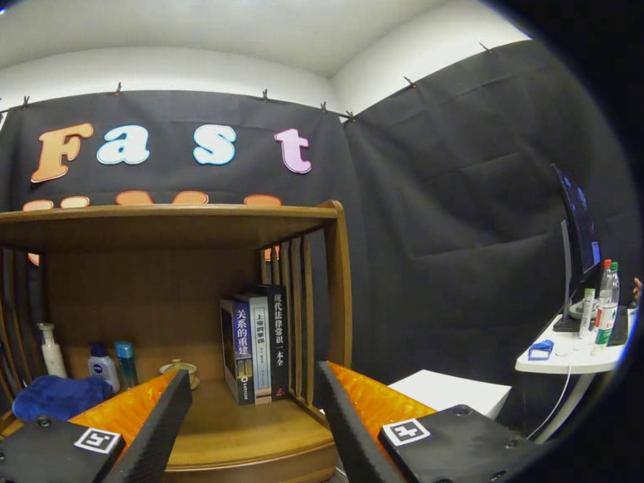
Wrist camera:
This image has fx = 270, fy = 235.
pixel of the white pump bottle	column 52, row 351
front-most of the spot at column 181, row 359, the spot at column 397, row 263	spot at column 181, row 359
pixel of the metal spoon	not visible
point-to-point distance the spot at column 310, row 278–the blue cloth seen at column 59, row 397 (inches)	19
